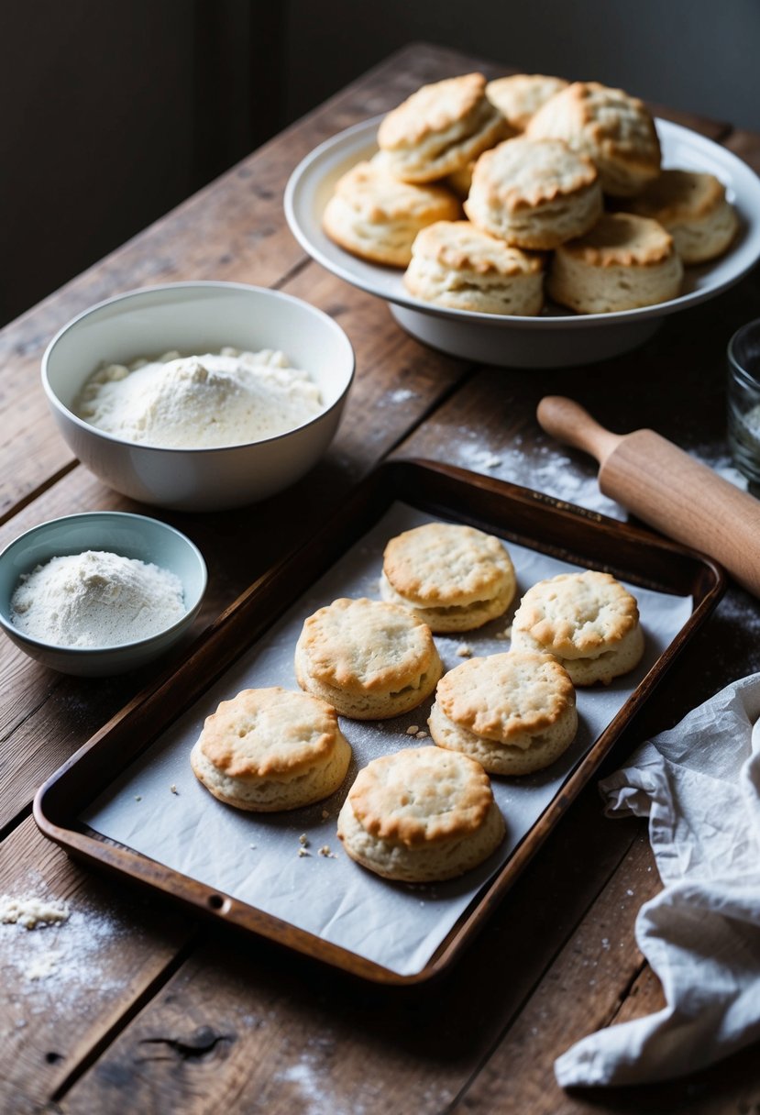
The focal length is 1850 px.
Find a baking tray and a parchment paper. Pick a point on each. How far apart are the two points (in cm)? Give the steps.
Baking tray: at (291, 605), depth ≈ 92.9 cm
Parchment paper: at (273, 837), depth ≈ 80.1 cm
Gap in the image plane ≈ 9.7 cm
Depth gap = 92.9 − 80.1 = 12.8 cm
Distance = √(gap in the image plane² + depth gap²) = √(9.7² + 12.8²) = 16.1 cm
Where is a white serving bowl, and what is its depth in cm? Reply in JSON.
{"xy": [196, 336], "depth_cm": 104.4}
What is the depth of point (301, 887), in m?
0.78
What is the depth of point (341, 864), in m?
0.79
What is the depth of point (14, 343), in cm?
111.0
